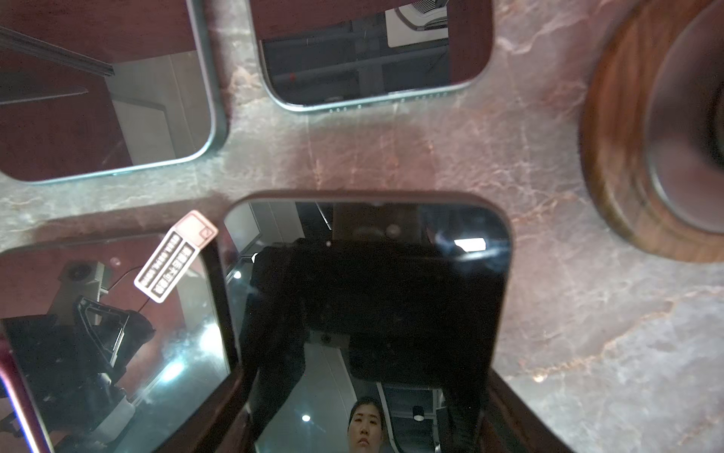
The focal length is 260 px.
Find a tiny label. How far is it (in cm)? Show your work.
Pixel: (194, 231)
Edge pixels: (144, 293), (205, 217)
Apparent size = sqrt((205 - 144)^2 + (293 - 217)^2) = 97 px
True size ≈ 3.2 cm
Depth = focal length * true size / apparent size = 260 * 3.2 / 97 = 8.6 cm
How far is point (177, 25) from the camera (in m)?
0.072
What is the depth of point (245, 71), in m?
0.081
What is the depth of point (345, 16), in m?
0.073
